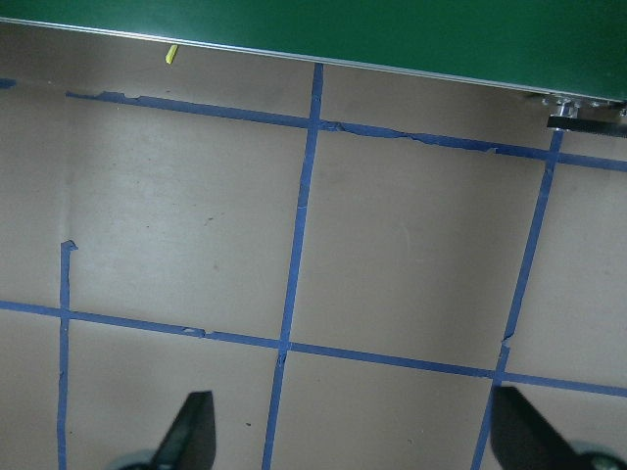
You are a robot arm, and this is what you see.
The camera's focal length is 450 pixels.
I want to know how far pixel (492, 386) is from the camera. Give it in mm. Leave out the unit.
501
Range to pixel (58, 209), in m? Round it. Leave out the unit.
0.48
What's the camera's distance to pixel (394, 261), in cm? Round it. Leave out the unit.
48
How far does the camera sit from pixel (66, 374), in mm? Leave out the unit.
517
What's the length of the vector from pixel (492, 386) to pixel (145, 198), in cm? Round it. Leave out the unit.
43
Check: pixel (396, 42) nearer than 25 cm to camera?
no
